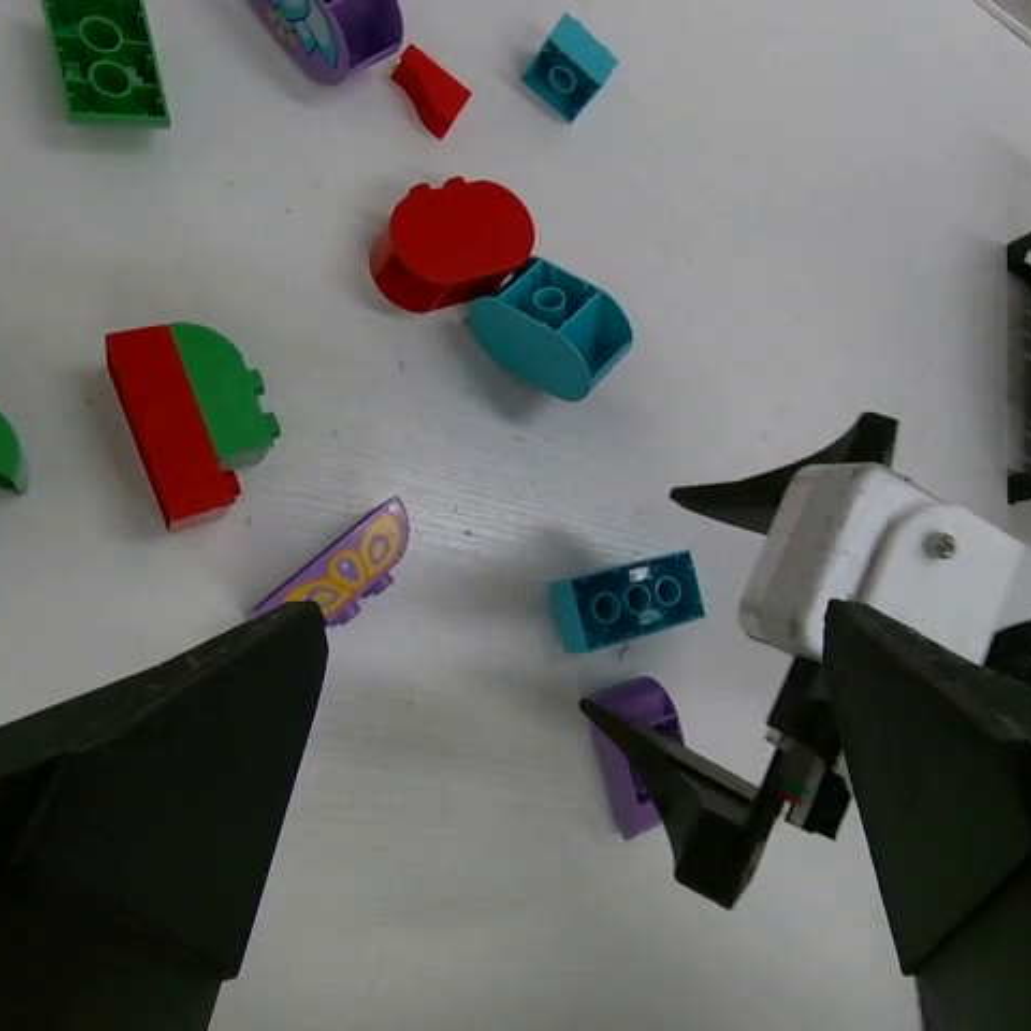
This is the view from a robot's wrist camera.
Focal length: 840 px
- Would a ruler show the red lego near (x=192, y=484) as wider than 0.9 cm?
= yes
- Can you measure the green brick near (x=102, y=37) to the small purple plastic brick near (x=349, y=570)? Report lengths in cm. Leave out the unit.
= 20.7
- Give the true size of the red lego near (x=192, y=484) along its longest axis. Report lengths in cm. Leave out the unit.
= 6.5
